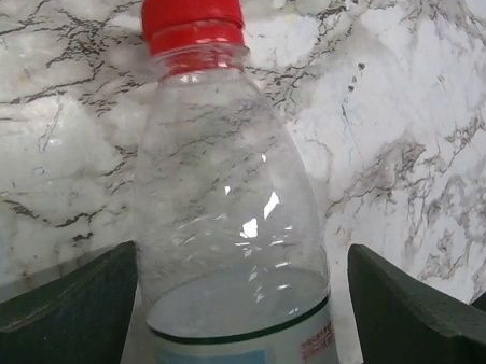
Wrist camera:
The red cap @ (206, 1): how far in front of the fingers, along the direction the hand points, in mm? 44mm.
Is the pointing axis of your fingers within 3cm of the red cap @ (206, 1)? No.
